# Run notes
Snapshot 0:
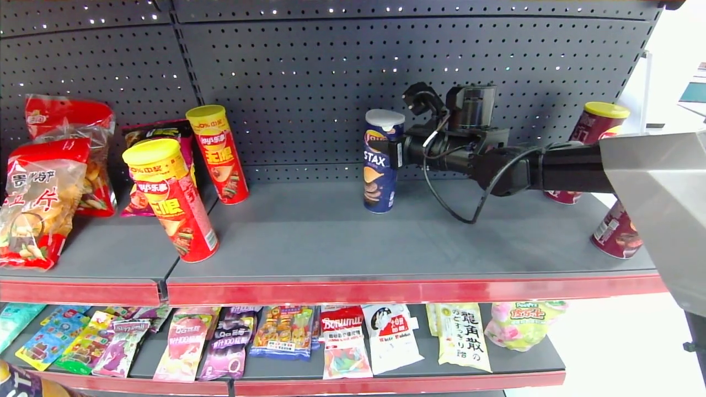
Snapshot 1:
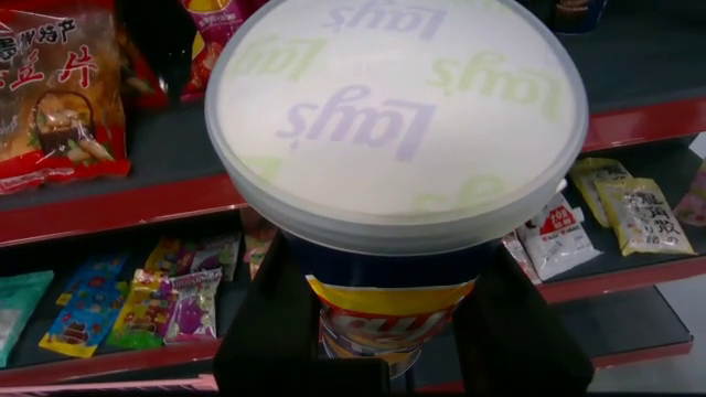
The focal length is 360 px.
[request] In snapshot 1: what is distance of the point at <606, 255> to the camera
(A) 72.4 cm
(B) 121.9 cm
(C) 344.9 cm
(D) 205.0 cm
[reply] A
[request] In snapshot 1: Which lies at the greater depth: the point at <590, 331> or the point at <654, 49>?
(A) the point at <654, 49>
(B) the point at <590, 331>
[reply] B
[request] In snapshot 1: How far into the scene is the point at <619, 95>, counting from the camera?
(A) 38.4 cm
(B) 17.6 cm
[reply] A
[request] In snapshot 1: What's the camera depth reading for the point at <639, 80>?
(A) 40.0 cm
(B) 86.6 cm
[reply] A
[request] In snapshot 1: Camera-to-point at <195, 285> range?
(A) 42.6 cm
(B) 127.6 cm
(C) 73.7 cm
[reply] C
